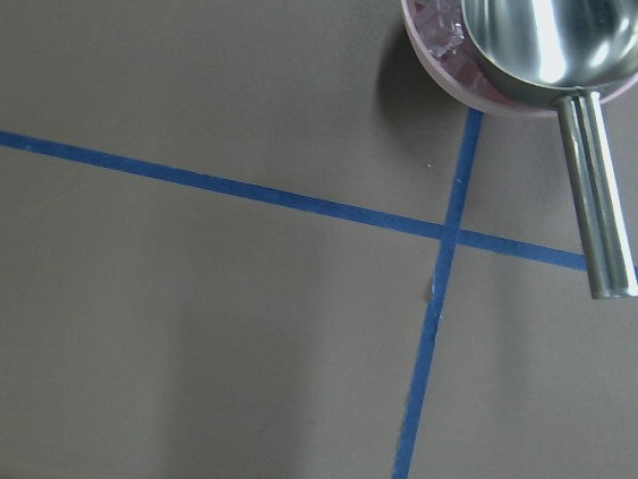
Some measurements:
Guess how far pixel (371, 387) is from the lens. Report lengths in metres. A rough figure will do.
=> 0.34 m
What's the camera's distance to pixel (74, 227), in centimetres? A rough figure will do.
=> 36 cm
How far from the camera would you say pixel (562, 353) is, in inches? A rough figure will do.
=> 13 in
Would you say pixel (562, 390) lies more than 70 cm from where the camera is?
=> nope
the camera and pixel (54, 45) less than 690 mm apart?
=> yep
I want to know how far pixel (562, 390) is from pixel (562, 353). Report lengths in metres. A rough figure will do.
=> 0.02 m
